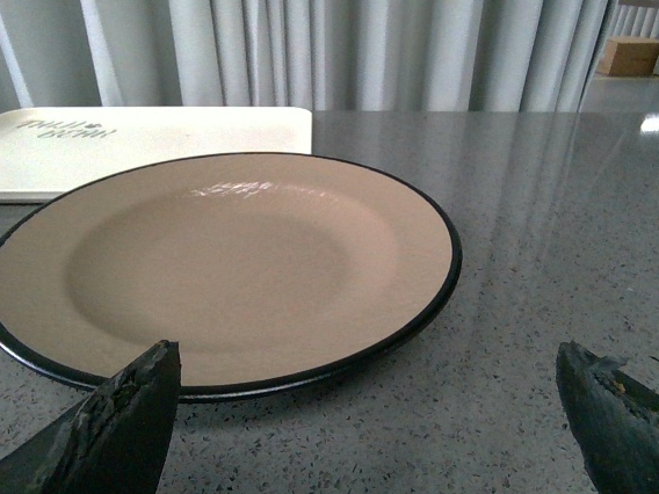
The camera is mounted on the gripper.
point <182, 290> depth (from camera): 24.8cm.
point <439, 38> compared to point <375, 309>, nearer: Point <375, 309>.
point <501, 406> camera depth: 19.9cm.
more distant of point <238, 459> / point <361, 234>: Point <361, 234>.
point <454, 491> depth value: 16.5cm.
